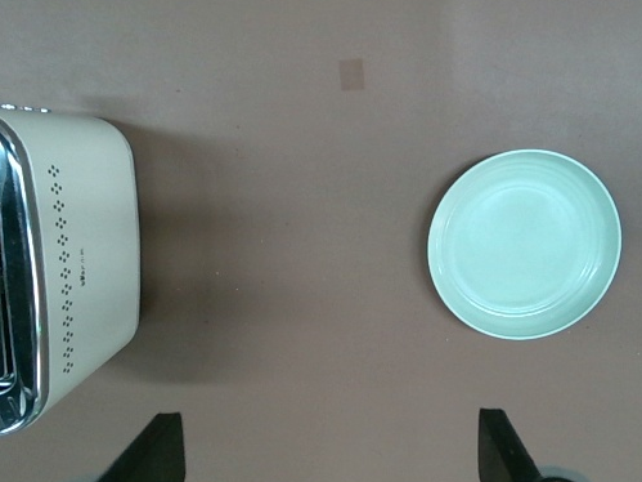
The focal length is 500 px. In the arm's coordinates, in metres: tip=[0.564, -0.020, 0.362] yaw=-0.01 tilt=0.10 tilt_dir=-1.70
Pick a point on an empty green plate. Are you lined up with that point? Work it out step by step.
Empty green plate: at (525, 245)
Going straight down, the gripper lands at: (360, 227)
Error right in the image ≈ 0.173 m
Error up in the image ≈ -0.021 m
Image right, in the arm's axes = (cos(yaw), sin(yaw)) = (cos(-0.01), sin(-0.01)) = (1.000, -0.010)
Image up, in the arm's axes = (-sin(yaw), cos(yaw)) = (0.010, 1.000)
Move = error right * image right + error up * image up = 0.173 * (1.000, -0.010) + (-0.021) * (0.010, 1.000) = (0.173, -0.023) m
Target = tip + move = (0.564, -0.020) + (0.173, -0.023) = (0.737, -0.043) m
Length of the move = sqrt(0.173^2 + (-0.023)^2) = 0.175 m
Lined up (within 0.02 m)? 0.175 >= 0.02, so no
